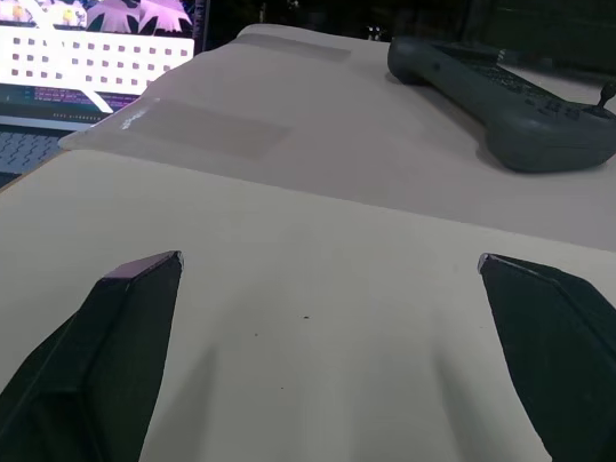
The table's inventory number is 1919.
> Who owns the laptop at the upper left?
The photo can't show who owns the laptop.
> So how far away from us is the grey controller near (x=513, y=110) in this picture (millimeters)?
Estimated at 262 millimetres.
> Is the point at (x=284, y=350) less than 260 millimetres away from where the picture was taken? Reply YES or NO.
YES
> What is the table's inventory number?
The table's inventory number is 1919.
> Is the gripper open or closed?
Open
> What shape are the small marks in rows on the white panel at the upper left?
Small squares
